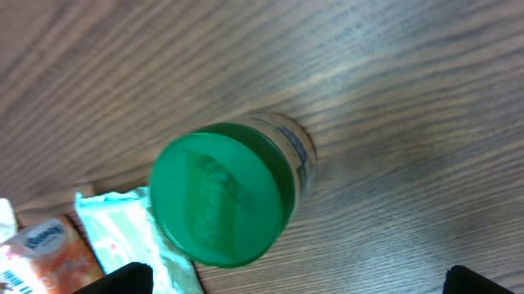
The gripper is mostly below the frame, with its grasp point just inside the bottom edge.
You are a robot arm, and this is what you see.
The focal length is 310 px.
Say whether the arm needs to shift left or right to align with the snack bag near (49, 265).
left
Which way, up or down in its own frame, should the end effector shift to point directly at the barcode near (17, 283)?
down
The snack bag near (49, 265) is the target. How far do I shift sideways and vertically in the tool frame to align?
20 cm to the left; 10 cm down
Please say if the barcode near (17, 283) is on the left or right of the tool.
left
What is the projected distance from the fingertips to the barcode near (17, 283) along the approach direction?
approximately 10 cm
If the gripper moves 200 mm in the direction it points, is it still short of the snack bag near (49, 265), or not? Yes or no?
no
